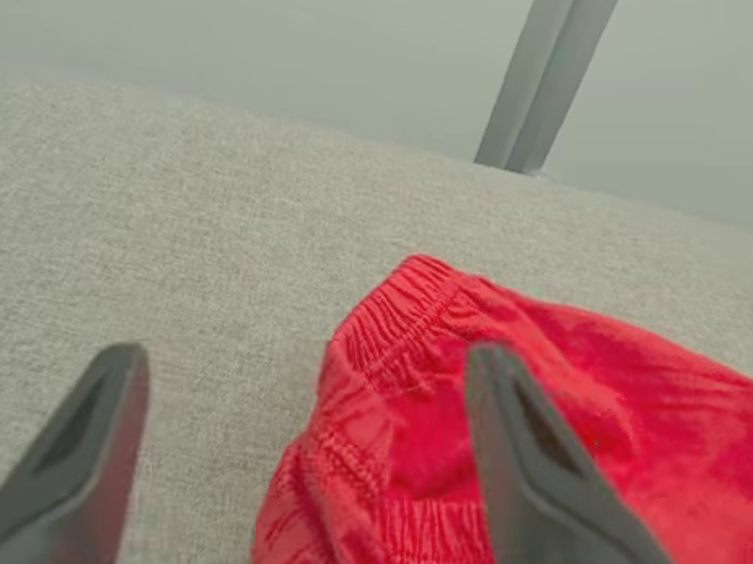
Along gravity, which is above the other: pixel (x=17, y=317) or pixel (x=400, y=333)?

Pixel (x=400, y=333).

